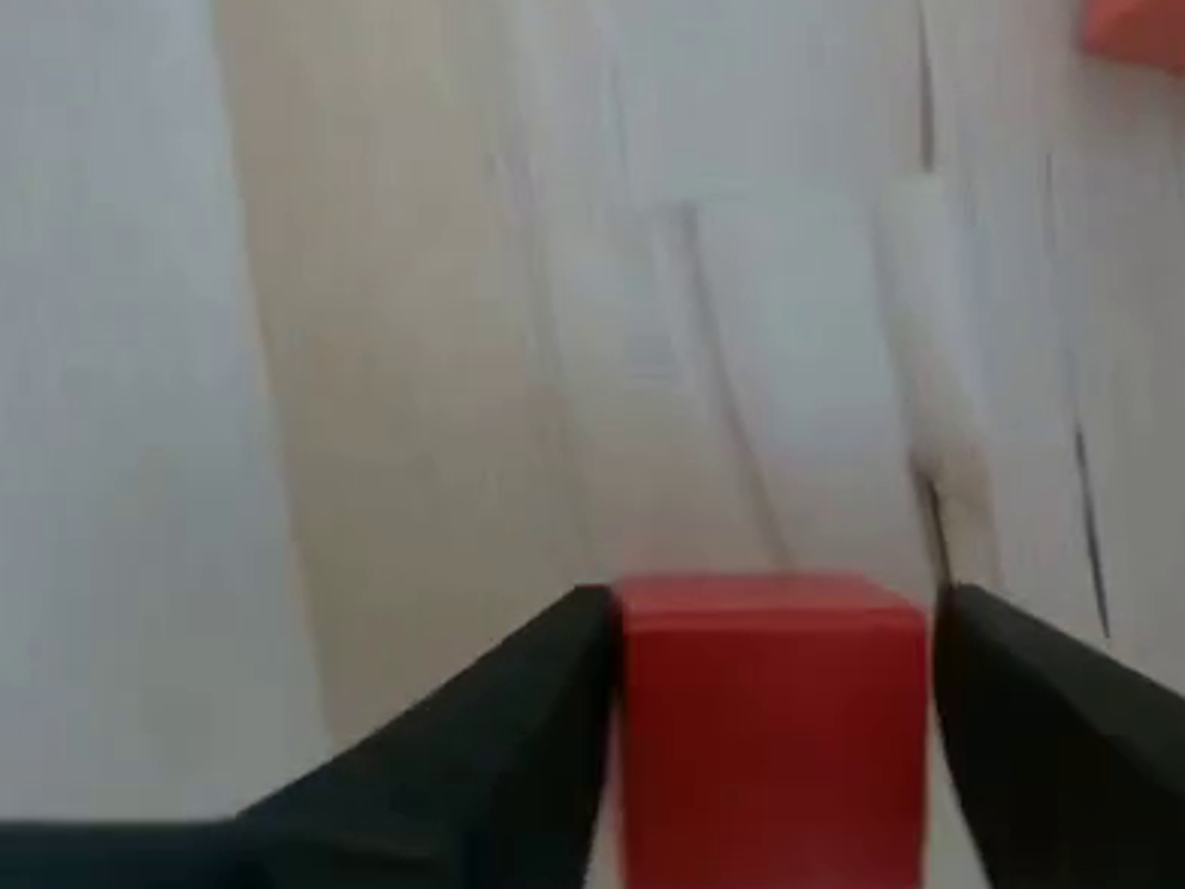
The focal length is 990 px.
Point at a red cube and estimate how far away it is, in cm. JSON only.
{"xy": [775, 663], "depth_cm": 9.6}
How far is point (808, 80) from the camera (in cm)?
12.5
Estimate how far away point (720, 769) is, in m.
0.096
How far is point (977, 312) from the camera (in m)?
0.127
